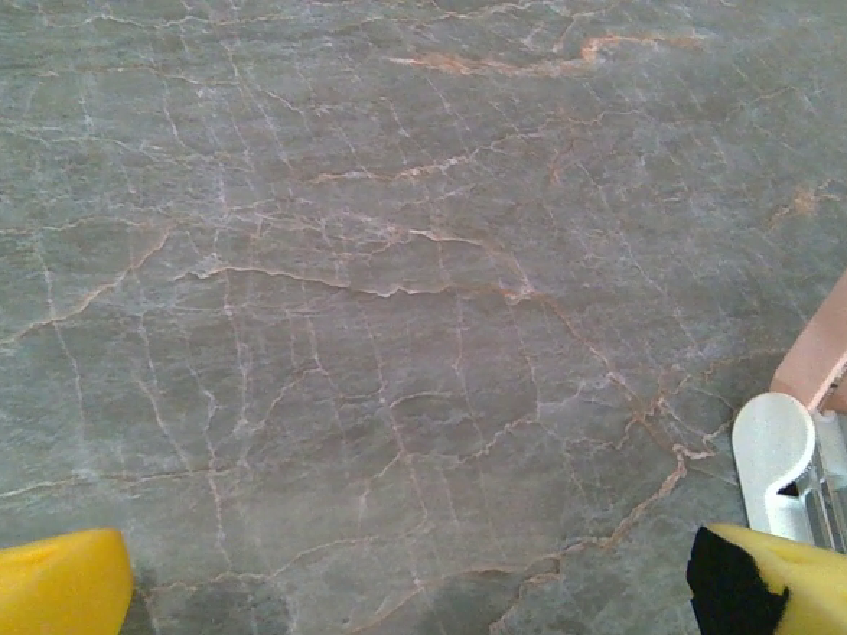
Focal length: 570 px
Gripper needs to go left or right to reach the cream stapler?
Right.
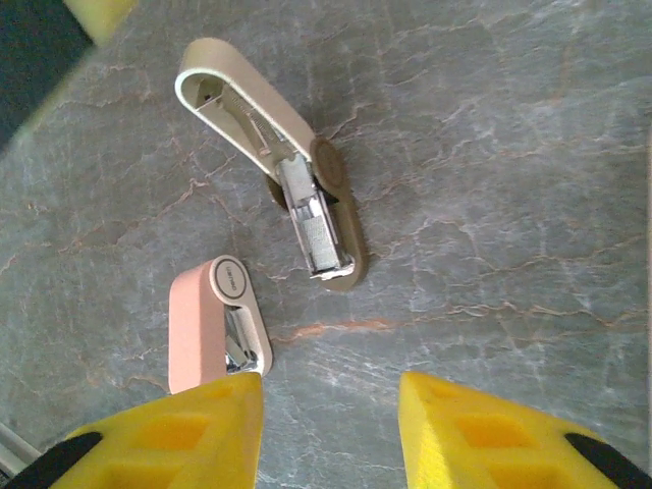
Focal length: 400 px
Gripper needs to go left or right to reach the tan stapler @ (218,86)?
Left.
